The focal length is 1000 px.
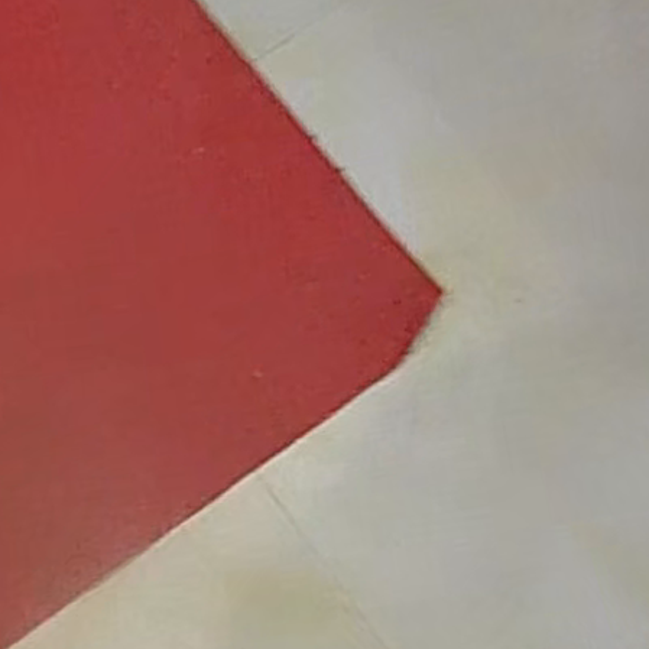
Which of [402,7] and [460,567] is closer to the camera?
[460,567]

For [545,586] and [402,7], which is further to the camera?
[402,7]

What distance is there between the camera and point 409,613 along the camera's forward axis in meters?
1.062

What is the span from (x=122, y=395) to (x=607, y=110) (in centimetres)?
65.1

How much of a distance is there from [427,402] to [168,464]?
298 mm

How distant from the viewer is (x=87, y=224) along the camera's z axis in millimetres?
1163

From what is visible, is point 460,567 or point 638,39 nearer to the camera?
point 460,567

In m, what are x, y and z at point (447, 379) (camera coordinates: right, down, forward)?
(0.133, 0.060, 1.129)

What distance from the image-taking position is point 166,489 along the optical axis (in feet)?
3.681

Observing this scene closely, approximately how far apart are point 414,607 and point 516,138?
54.1 centimetres

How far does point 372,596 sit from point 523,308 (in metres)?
0.357

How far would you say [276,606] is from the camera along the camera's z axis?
1.040m

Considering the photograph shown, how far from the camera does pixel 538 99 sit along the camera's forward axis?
1.196 metres

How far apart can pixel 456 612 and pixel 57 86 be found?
2.490 feet

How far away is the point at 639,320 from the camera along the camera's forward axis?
3.693 ft

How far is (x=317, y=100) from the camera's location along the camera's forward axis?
3.827 ft

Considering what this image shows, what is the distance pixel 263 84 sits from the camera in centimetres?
117.6

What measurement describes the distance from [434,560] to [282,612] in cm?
17.0

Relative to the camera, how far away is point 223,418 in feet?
3.747

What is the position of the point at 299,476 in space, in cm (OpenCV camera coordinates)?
(-2.8, 16.2, 107.8)

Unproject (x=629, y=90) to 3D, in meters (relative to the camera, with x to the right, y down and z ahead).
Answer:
(0.350, -0.273, 1.198)
